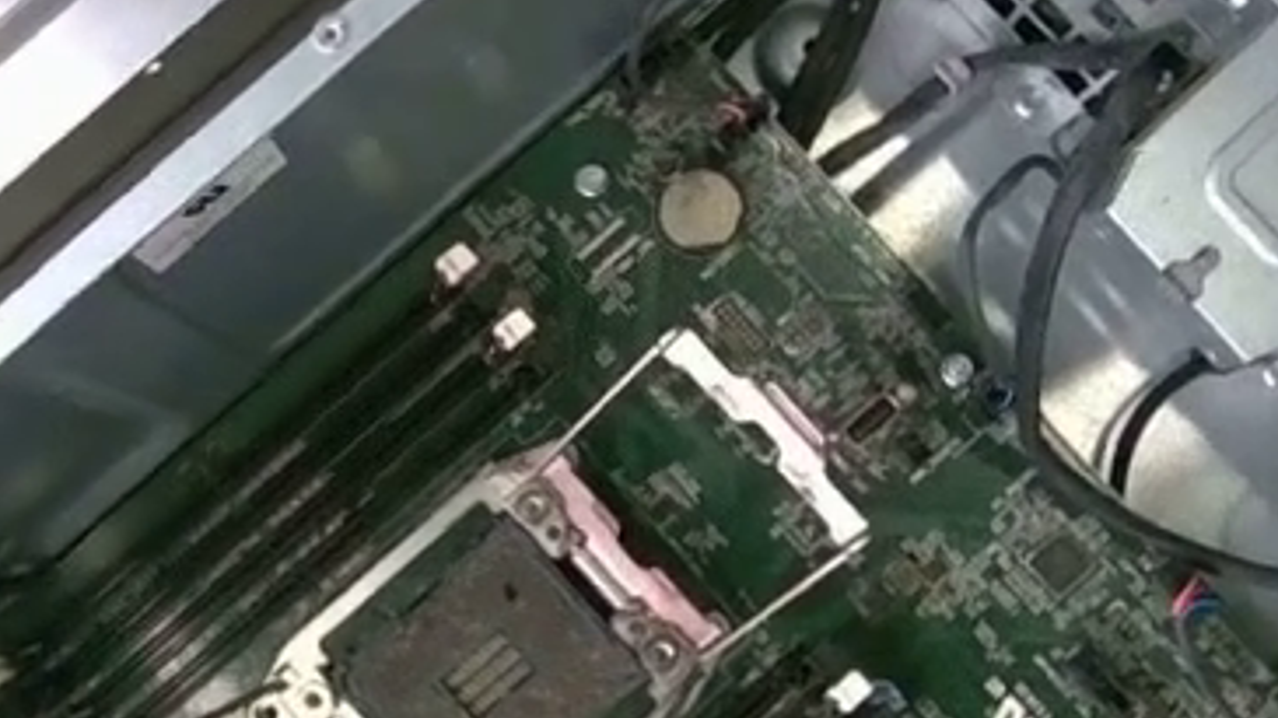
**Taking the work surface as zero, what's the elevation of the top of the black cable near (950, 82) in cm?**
6.2

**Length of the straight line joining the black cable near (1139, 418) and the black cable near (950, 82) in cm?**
9.7

